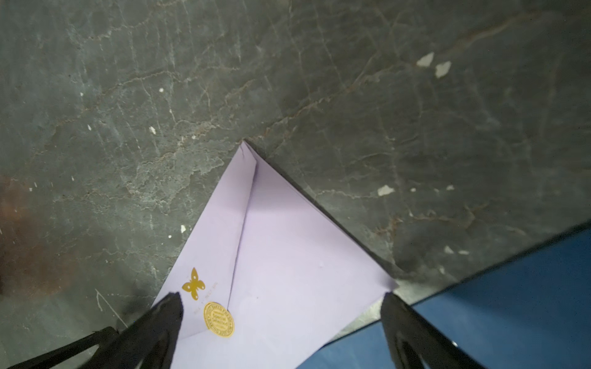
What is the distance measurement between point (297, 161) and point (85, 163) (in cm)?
19.1

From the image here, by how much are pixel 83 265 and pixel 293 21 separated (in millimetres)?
283

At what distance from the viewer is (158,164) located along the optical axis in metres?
0.149

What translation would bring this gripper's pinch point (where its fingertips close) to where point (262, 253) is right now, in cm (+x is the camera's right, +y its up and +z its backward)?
(-1.5, 1.0, -3.7)

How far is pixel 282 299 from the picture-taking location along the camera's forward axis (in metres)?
0.133

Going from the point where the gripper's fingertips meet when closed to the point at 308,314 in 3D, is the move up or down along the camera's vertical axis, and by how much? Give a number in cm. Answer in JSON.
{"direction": "down", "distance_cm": 2.4}

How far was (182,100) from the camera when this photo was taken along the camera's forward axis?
0.131 metres

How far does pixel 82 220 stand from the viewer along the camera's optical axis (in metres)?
0.198

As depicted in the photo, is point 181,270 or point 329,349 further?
point 181,270

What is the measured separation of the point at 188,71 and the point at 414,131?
0.128 m

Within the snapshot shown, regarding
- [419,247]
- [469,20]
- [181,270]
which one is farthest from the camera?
[181,270]

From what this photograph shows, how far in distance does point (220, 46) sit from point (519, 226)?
0.529ft

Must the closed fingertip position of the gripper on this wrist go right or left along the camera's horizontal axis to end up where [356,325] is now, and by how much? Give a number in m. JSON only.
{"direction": "right", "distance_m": 0.041}

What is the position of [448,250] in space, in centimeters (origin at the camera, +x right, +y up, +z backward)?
(7.6, -2.8, -9.5)

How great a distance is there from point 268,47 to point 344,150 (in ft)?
0.206

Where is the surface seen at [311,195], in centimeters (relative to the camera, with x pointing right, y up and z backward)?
(1.4, -0.5, -11.3)

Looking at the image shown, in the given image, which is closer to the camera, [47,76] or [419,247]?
[419,247]

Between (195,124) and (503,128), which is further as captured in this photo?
(195,124)

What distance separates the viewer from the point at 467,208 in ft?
0.294

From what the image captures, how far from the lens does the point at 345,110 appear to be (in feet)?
0.326

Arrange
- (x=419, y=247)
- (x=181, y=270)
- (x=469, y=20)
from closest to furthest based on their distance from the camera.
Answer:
(x=469, y=20)
(x=419, y=247)
(x=181, y=270)

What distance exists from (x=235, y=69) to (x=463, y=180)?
0.122 meters

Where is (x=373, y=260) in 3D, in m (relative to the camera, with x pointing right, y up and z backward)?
(0.046, -0.037, -0.108)

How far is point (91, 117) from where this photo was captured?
0.542 ft

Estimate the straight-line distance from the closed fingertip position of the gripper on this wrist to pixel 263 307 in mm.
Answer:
53

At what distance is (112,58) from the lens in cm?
14.5

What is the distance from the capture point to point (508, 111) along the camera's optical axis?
79 millimetres
